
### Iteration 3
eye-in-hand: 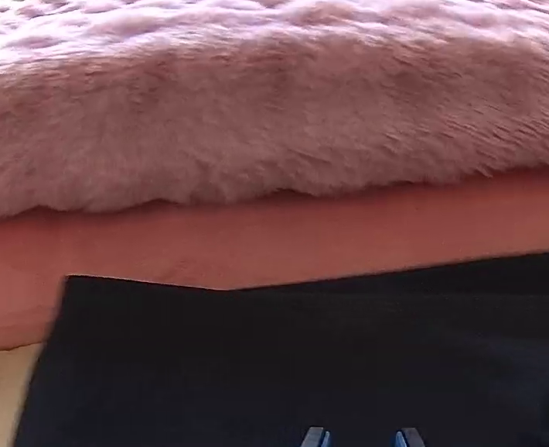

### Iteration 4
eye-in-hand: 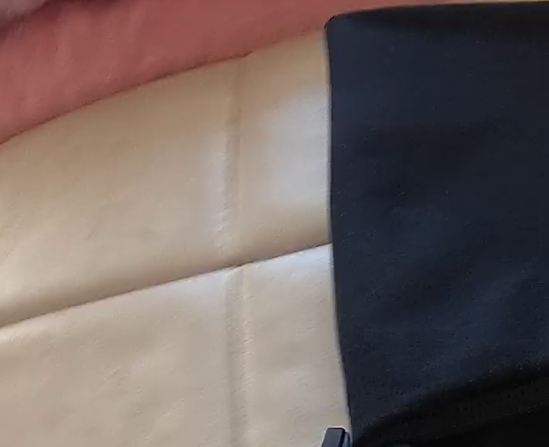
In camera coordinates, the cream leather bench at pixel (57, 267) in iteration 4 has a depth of 25.3 cm.
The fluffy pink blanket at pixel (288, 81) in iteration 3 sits 31.5 cm from the camera.
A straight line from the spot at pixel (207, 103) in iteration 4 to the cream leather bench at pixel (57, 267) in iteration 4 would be 11.1 cm long.
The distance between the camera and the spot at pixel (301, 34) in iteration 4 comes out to 31.9 cm.
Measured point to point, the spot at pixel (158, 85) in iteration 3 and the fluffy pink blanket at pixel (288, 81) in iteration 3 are 7.0 cm apart.
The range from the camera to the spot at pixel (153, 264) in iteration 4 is 23.2 cm.
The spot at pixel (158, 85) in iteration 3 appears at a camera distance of 30.6 cm.
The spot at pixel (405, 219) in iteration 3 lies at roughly 32.7 cm from the camera.
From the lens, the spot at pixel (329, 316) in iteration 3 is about 26.9 cm away.
